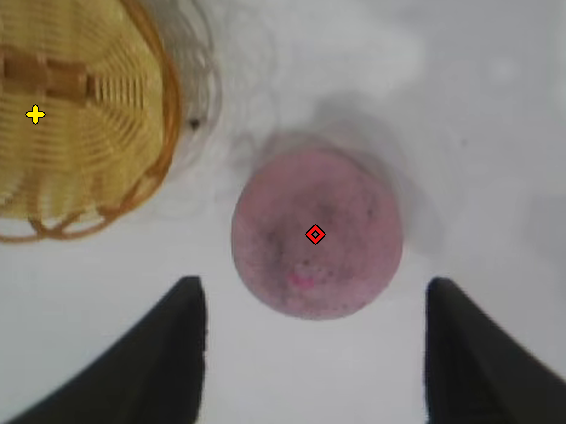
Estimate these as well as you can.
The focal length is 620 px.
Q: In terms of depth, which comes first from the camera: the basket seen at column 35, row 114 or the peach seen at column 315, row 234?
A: The peach
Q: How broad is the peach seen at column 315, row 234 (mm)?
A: About 61 millimetres
